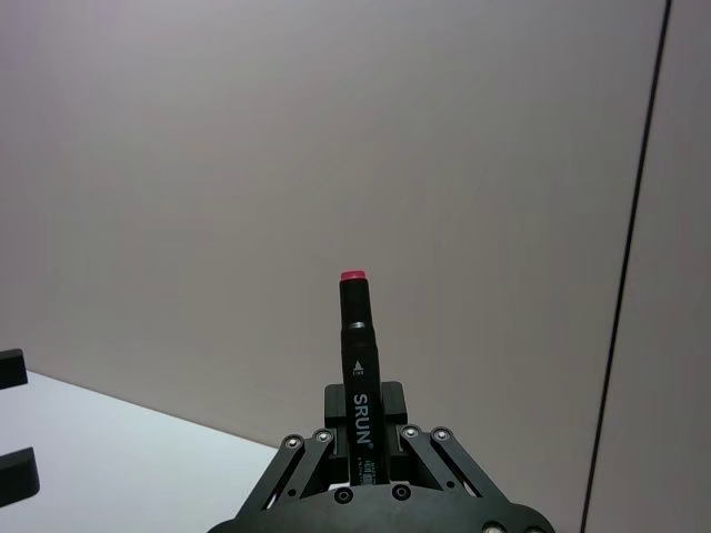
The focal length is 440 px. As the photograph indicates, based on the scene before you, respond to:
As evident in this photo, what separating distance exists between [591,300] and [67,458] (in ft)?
1.990

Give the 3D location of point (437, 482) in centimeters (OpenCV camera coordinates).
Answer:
(2.4, 6.0, 12.2)

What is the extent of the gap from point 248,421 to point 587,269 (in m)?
0.445

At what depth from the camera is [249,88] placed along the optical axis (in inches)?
19.05

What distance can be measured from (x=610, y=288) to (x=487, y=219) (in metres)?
0.123

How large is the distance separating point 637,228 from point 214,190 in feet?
1.454

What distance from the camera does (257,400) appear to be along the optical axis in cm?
56.6

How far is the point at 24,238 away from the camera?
686 mm

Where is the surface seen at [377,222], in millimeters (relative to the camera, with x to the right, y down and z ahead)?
(25, -47, 460)

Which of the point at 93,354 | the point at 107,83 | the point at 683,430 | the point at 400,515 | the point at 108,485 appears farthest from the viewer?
the point at 93,354

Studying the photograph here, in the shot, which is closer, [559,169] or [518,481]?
[559,169]

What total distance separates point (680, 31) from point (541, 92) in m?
0.101

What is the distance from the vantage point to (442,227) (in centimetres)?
43.4

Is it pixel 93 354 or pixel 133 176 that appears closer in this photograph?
pixel 133 176

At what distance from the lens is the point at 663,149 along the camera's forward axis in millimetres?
351

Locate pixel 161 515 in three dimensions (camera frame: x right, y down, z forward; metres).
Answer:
(-0.195, 0.253, 0.440)

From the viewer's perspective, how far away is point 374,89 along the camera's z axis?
0.434 meters

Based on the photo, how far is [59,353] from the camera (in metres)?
0.712

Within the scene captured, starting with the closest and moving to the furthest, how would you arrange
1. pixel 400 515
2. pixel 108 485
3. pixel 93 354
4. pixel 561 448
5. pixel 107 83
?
pixel 400 515 < pixel 561 448 < pixel 108 485 < pixel 107 83 < pixel 93 354

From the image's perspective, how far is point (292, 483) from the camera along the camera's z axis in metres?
0.122

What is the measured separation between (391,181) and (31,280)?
2.046 feet

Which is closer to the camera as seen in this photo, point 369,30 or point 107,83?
point 369,30

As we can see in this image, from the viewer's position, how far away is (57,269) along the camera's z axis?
2.194ft
